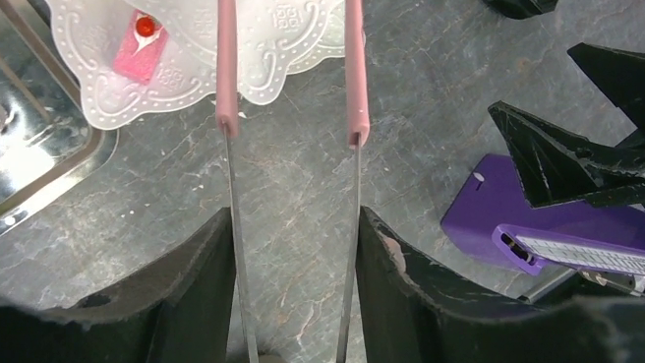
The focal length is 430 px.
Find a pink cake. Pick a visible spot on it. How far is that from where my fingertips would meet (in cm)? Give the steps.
Where the fingertips would meet: at (295, 216), depth ≈ 14.9 cm
Pink cake: at (145, 38), depth ≈ 30.7 cm
Ahead = object depth − fingertip depth = 30.7 − 14.9 = 15.8 cm
Right of the fingertips ≈ -11.1 cm
Down from the fingertips ≈ -10.8 cm
Distance = √(ahead² + right² + down²) = √(15.8² + (-11.1)² + (-10.8)²) = 22.1 cm
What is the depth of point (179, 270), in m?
0.090
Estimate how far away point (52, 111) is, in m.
0.327
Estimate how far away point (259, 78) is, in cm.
24.3
